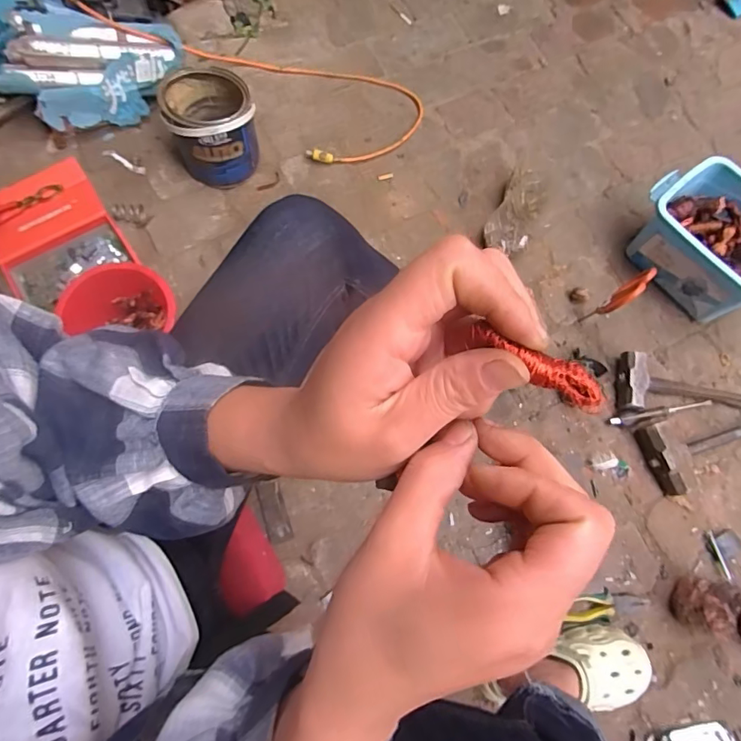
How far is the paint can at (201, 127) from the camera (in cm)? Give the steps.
Edges: (209, 66), (209, 186)
Physical size across the view ~ 23.3 cm
Size in the image = 186 - 66 = 120 px
Focal length ~ 460 px
Depth = focal length * physical size / size in the image = 460 * 23.3 / 120 = 89.3 cm
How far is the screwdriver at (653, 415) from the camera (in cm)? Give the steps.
Edges: (607, 424), (712, 403)
Physical size across the view ~ 19.4 cm
Size in the image = sqrt((712 - 607)**2 + (424 - 403)**2) = 107 px
Depth = focal length * physical size / size in the image = 460 * 19.4 / 107 = 83.4 cm
